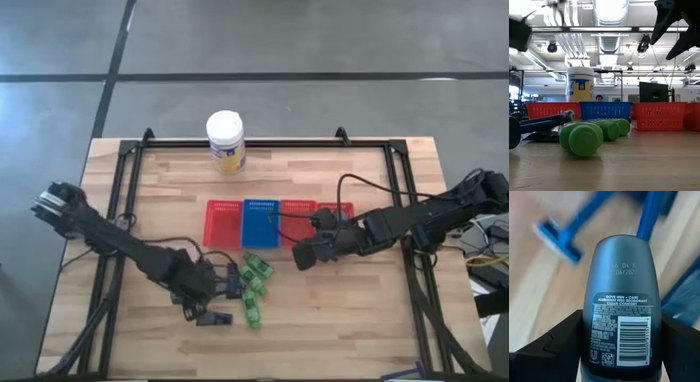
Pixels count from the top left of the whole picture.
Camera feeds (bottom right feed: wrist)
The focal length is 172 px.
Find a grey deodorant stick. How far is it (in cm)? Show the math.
Pixel: (623, 305)
Endpoints: (584, 308), (659, 308)
Apparent size = 659 - 584 = 75 px
Actual size ≈ 3.9 cm
Distance from the camera = focal length × actual size / apparent size = 172 × 3.9 / 75 = 8.9 cm
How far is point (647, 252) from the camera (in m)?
0.097
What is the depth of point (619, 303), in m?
0.082
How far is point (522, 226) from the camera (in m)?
0.153
